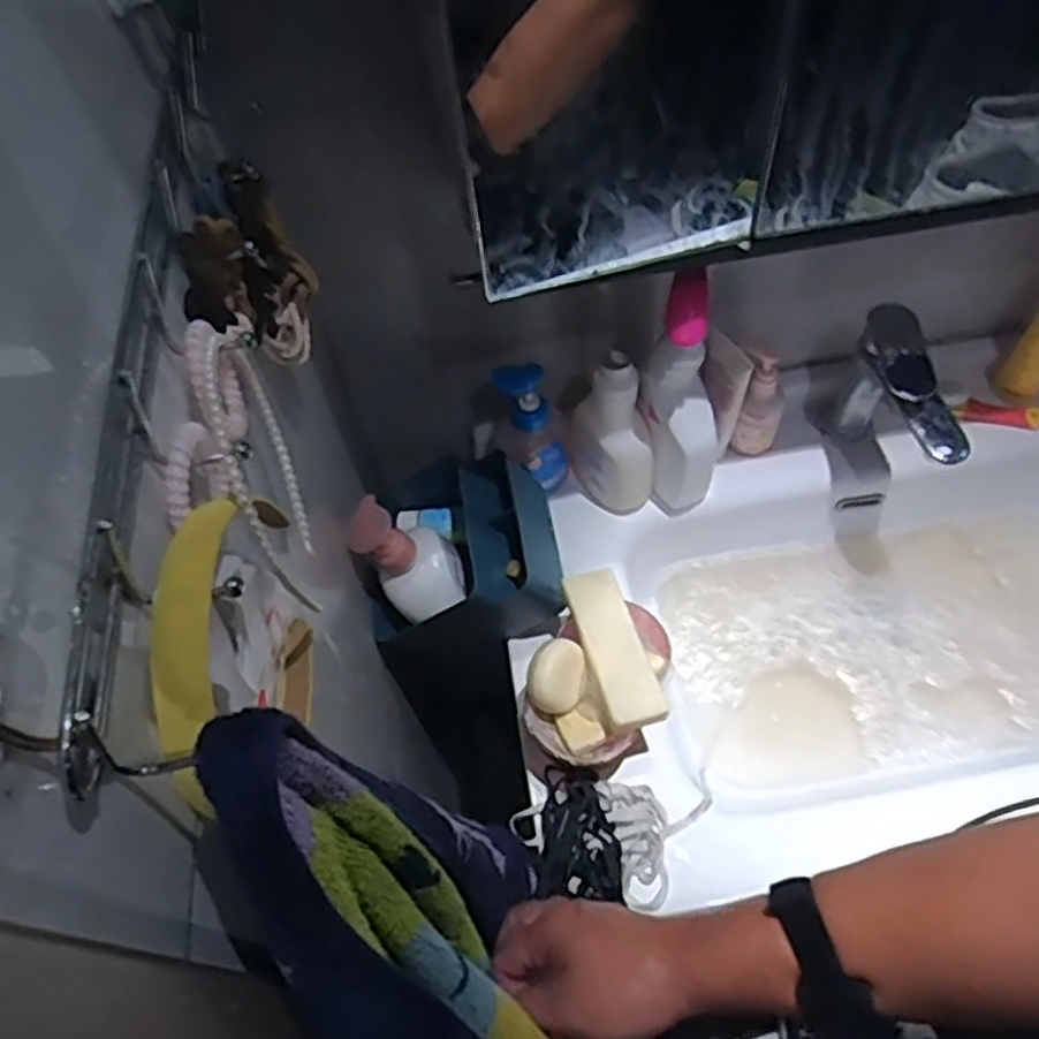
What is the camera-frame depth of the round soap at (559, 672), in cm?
66.0
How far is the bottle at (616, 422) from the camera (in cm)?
77.8
